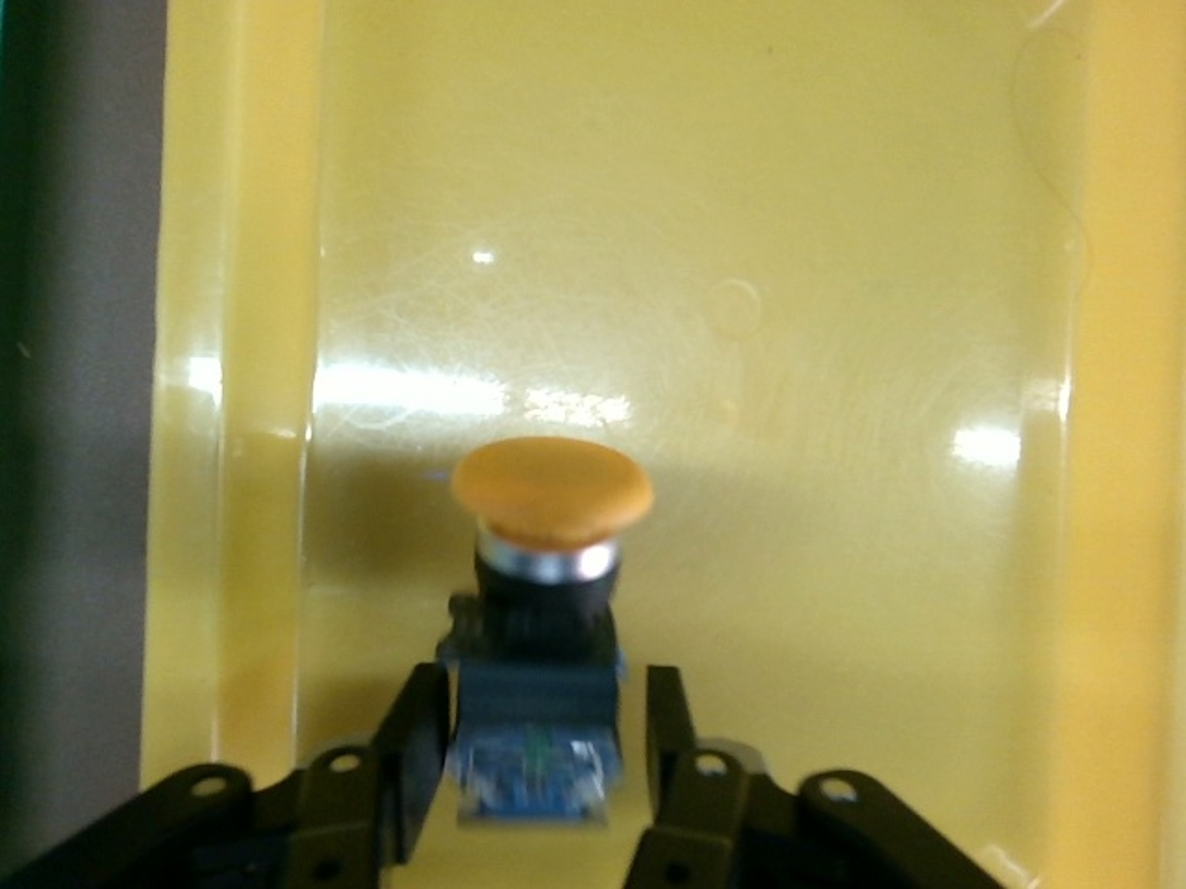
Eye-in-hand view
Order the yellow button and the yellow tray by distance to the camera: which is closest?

yellow button

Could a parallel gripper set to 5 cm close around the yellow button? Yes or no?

Yes

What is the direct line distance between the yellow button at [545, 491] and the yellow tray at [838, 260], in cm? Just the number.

11.8

